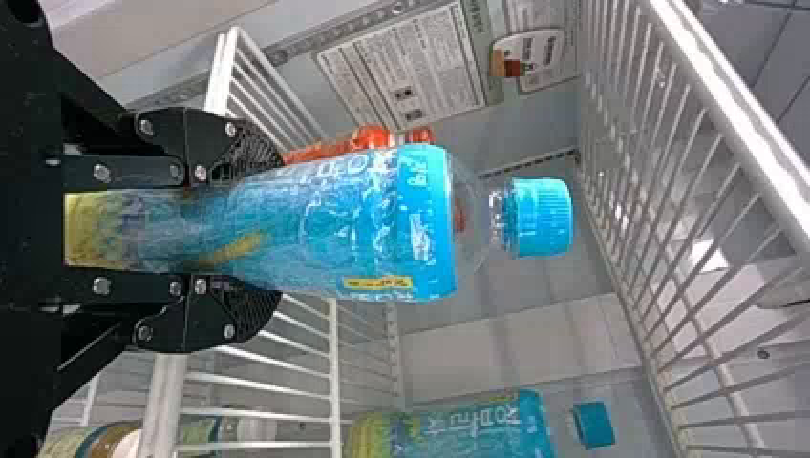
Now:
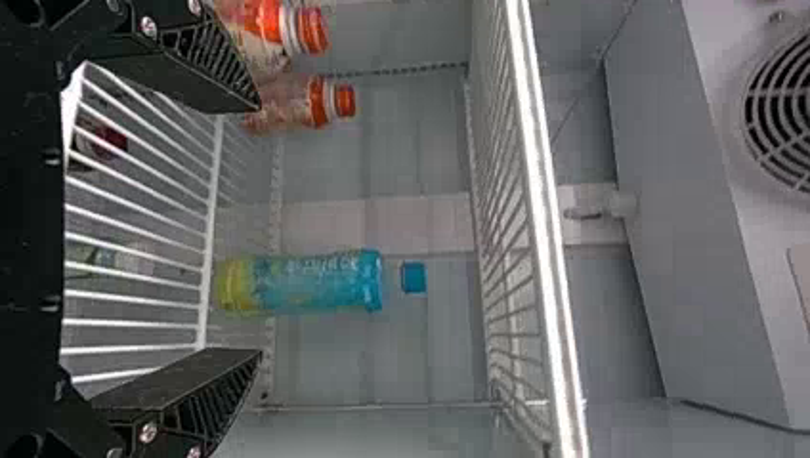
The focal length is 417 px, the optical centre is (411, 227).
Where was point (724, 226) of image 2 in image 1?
out of view
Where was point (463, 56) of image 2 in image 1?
[570, 144]
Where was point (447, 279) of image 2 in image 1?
[616, 407]
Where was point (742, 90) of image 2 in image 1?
out of view
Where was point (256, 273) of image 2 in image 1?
[393, 441]
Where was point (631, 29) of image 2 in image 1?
[779, 69]
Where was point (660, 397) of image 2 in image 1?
out of view
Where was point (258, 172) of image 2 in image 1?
[371, 305]
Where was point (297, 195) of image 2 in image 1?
[414, 324]
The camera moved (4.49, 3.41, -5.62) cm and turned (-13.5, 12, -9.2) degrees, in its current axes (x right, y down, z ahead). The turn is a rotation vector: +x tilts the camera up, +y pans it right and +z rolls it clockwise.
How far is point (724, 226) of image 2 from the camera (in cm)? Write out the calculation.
Same point in image 1: out of view, so can't triangulate
Depth by eye ≈ 36.6 cm
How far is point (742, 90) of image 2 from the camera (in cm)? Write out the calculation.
Same point in image 1: out of view, so can't triangulate
Depth by eye ≈ 36.1 cm
